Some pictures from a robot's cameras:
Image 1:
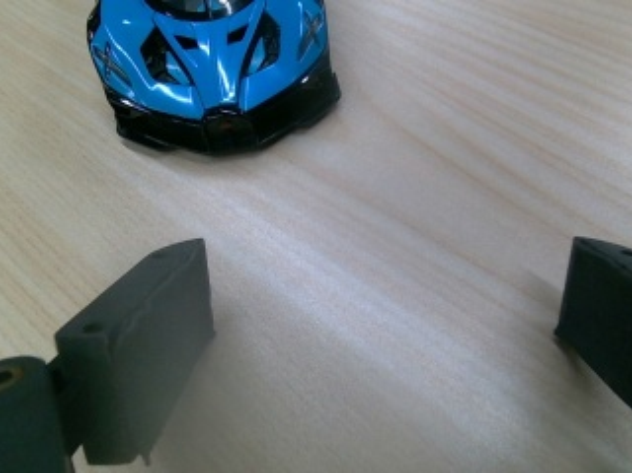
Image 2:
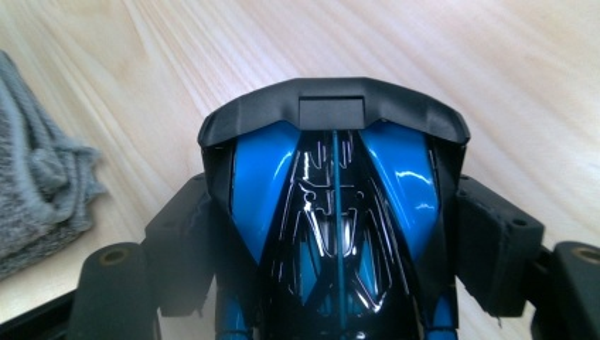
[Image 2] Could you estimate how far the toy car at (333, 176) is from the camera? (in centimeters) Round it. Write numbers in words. seven centimetres
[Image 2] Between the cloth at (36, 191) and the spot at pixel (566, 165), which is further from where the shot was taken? the spot at pixel (566, 165)
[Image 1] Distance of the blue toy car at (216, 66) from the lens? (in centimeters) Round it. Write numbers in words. twelve centimetres
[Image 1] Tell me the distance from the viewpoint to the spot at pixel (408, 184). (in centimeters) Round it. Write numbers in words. twelve centimetres
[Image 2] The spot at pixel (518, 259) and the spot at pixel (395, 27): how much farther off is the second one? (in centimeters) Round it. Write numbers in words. eleven centimetres
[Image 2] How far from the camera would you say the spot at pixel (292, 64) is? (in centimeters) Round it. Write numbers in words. seventeen centimetres
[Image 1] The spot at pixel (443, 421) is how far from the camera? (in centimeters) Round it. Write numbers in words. nine centimetres
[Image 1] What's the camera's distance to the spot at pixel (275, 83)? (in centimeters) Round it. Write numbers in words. twelve centimetres
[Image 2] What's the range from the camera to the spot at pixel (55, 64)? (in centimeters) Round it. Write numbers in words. seventeen centimetres
